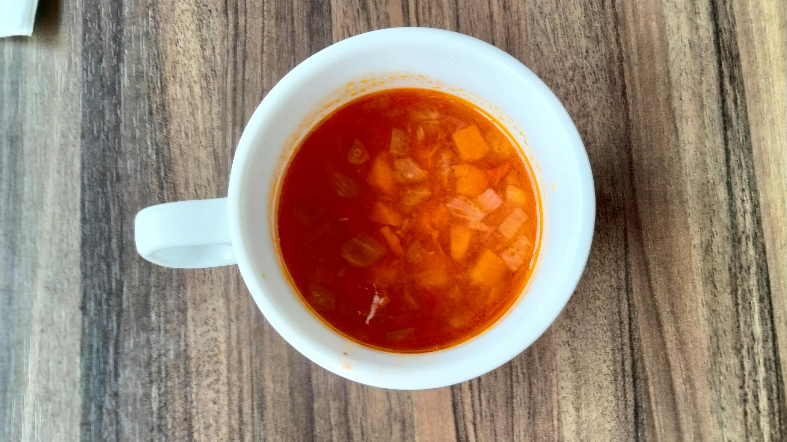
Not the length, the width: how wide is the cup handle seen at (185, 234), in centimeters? 2.0 cm or so.
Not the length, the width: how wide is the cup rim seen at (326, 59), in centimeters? 10.9 cm or so.
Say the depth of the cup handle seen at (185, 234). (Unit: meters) Looks like 0.180 m.
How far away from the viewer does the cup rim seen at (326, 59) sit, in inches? The camera is 7.4 in from the cup rim seen at (326, 59).
